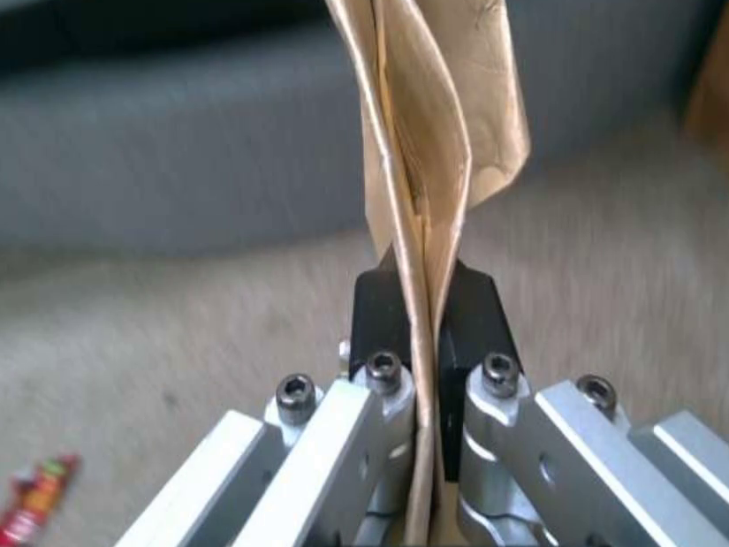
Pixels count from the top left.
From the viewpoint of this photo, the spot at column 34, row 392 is 48.4 centimeters away.
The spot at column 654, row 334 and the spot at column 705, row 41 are 31.9 centimeters apart.
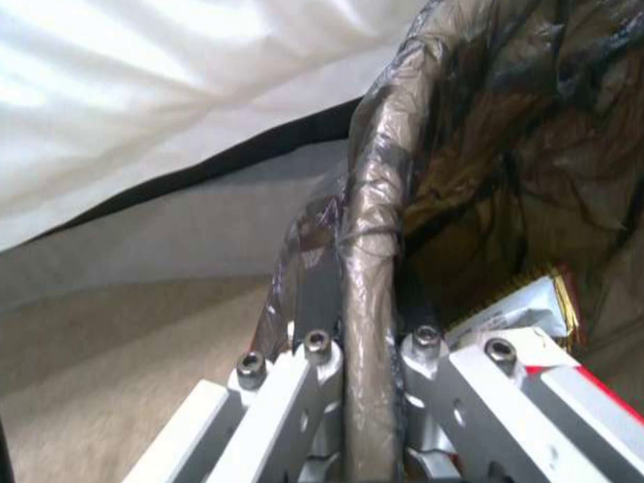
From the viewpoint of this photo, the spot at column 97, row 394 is 51.8 centimeters away.
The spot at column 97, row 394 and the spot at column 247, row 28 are 47.6 centimeters apart.
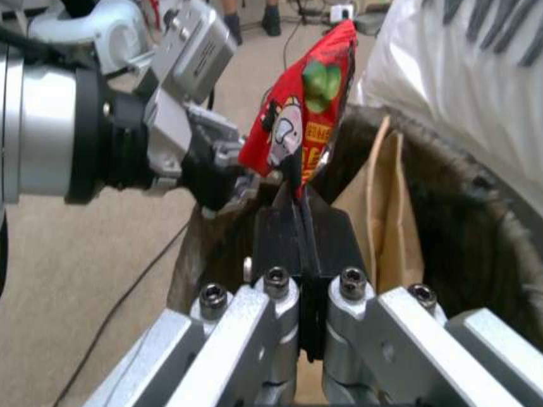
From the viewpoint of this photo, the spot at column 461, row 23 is 57.6 centimeters away.
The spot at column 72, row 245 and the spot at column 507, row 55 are 104.7 centimeters apart.
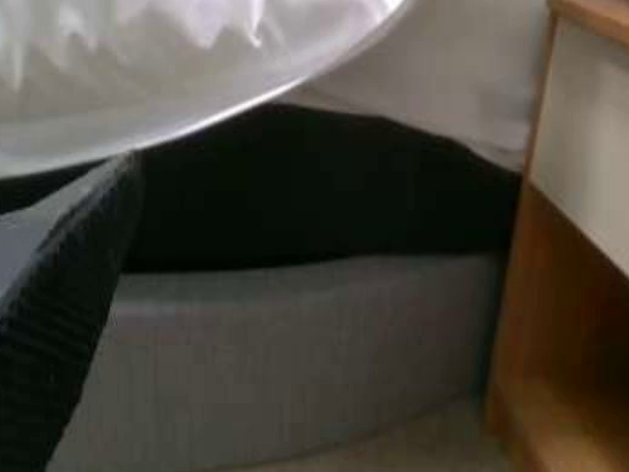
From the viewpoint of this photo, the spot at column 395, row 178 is 68.0 centimeters away.
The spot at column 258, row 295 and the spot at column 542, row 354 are 37.2 centimeters apart.
